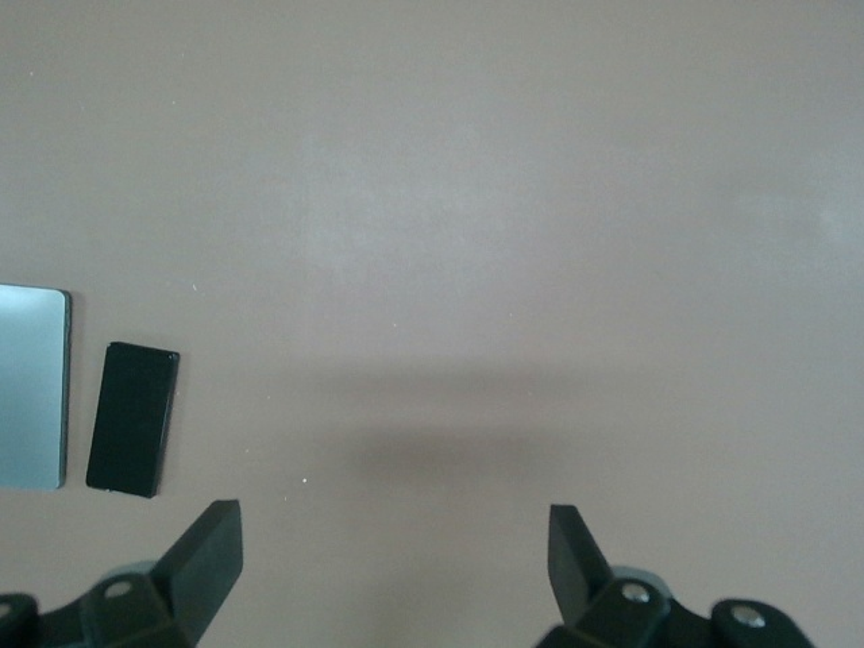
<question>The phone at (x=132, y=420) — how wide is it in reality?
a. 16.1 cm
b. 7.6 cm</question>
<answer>b</answer>
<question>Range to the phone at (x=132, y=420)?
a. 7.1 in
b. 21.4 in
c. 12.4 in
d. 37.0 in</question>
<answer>b</answer>
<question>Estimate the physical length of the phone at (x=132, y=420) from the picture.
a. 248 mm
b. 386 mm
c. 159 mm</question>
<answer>c</answer>
